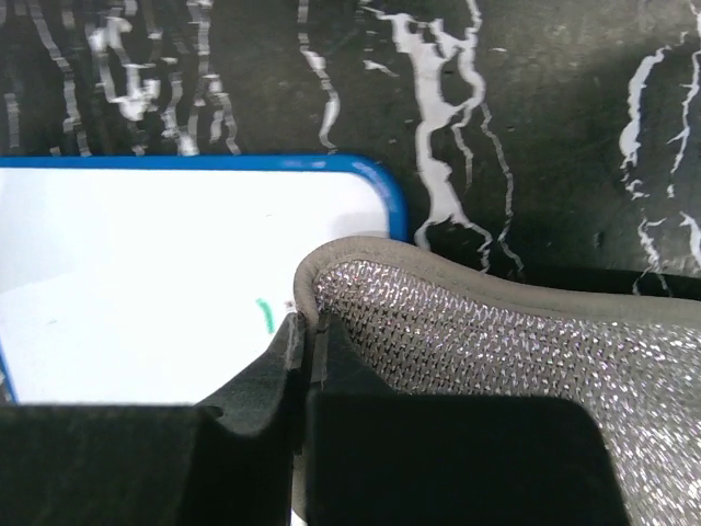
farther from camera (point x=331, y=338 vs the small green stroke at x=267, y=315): small green stroke at x=267, y=315
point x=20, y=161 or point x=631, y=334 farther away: point x=20, y=161
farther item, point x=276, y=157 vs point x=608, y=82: point x=276, y=157
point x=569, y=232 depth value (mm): 134
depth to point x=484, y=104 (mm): 134
